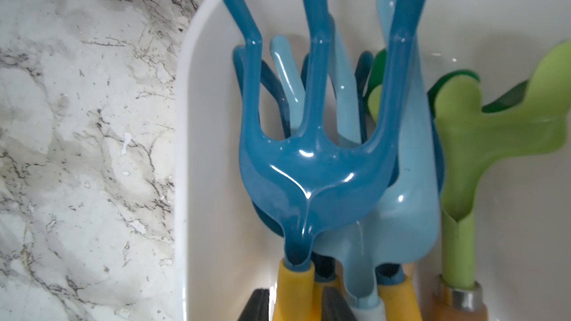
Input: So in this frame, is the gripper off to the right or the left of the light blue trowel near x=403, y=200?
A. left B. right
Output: A.
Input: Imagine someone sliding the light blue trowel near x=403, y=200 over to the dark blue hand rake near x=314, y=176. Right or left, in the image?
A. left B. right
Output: A.
